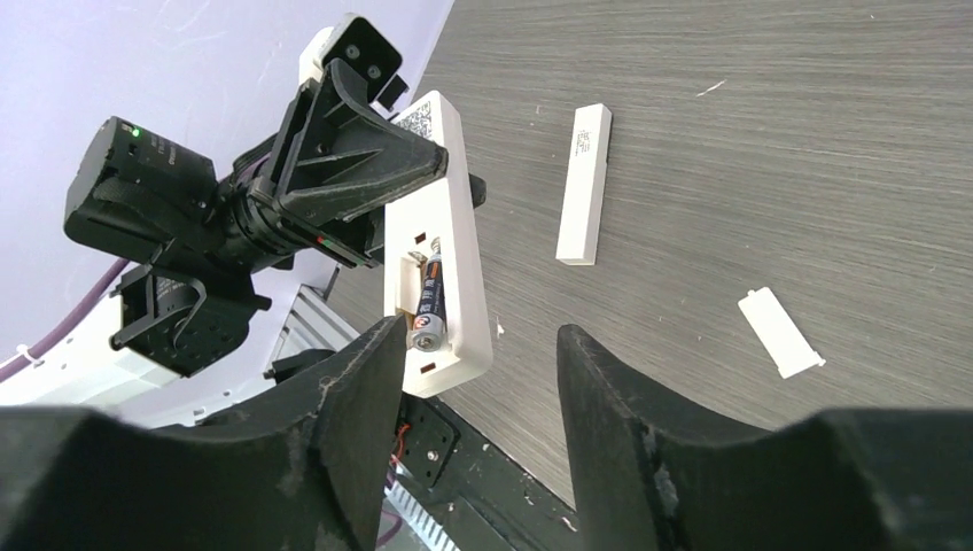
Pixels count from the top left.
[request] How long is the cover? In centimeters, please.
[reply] 6.2 cm
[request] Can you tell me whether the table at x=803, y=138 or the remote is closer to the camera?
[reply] the remote
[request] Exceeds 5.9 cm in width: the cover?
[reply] no
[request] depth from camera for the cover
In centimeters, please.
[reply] 34.4 cm
